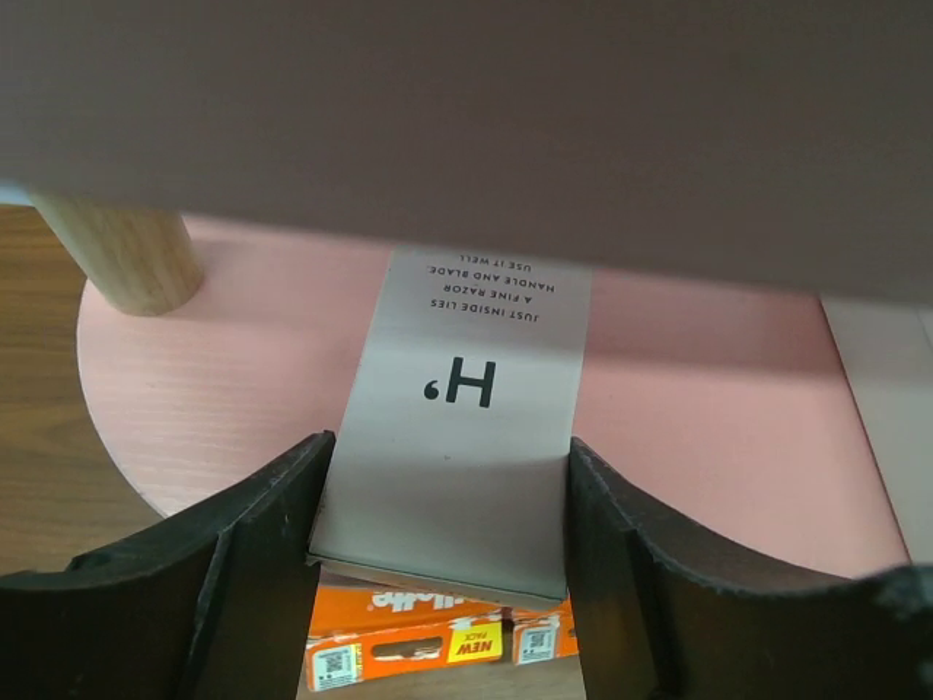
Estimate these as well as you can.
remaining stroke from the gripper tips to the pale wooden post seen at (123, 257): 37 mm
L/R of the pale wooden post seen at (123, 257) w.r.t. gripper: left
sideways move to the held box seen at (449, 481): right: 2 mm
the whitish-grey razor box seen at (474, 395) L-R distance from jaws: right: 8 mm
